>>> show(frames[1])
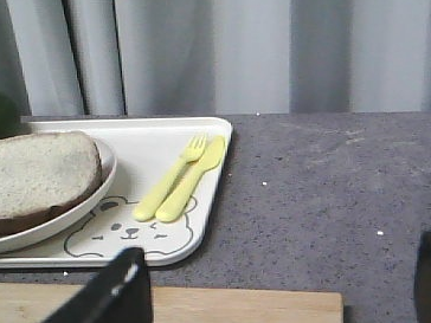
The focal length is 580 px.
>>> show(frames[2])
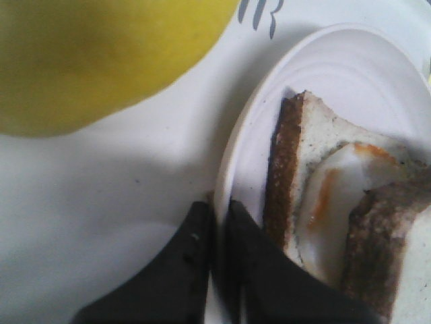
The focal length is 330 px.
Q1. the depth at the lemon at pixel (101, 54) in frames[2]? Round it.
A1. 7 centimetres.

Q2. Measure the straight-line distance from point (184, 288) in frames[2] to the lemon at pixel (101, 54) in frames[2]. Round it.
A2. 5 centimetres.

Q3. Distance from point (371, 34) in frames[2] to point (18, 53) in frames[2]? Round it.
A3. 16 centimetres.

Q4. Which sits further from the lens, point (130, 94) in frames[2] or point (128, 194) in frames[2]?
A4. Point (128, 194) in frames[2].

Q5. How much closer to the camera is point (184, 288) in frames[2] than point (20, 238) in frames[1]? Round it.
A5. 45 centimetres.

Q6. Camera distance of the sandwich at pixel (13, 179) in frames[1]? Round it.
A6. 56 centimetres.

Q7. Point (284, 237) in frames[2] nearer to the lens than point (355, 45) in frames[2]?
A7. Yep.

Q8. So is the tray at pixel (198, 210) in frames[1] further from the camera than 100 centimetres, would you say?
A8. Nope.

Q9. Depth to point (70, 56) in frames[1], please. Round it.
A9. 76 centimetres.

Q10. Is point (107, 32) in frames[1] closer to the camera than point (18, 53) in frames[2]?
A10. Nope.

